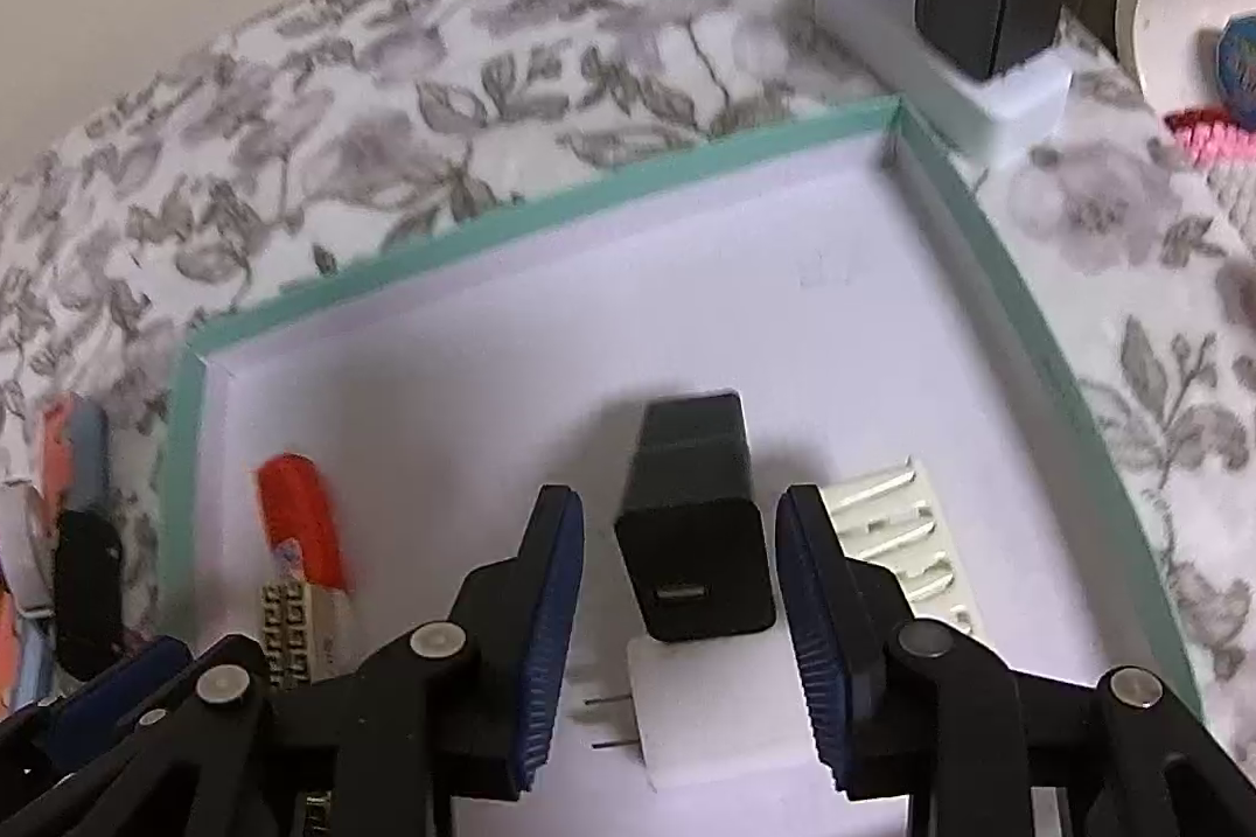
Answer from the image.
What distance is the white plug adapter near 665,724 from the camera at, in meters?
About 0.150 m
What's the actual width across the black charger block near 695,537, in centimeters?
About 3.0 cm
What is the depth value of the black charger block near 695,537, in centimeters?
About 14.5 cm
